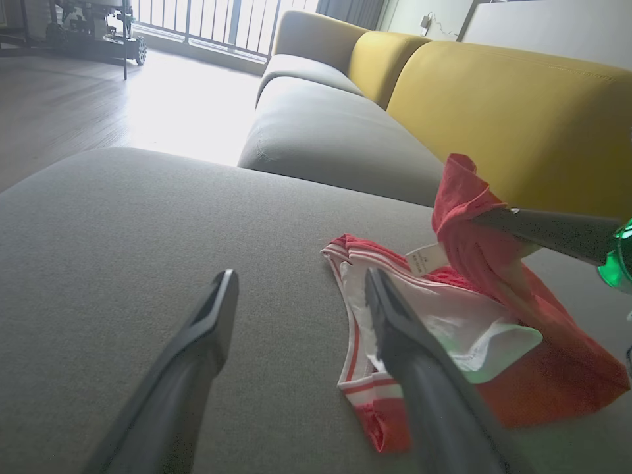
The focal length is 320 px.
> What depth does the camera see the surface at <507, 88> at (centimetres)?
83.7 centimetres.
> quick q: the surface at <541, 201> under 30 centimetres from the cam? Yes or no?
No.
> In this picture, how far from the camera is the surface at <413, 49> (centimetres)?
164.1 centimetres.
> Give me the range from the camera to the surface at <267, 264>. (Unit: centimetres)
29.4 centimetres.
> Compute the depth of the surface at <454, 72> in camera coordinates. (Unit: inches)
43.5 inches.
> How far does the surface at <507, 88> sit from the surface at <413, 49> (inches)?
38.6 inches.
